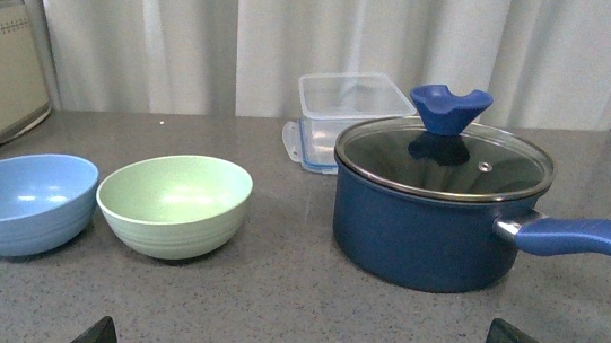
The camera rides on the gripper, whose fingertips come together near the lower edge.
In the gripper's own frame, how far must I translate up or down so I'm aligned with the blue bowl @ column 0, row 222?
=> Down 9.4 cm.
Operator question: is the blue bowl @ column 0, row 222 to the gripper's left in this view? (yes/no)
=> Yes.
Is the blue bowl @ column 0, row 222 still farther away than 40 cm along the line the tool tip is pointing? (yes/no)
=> No.
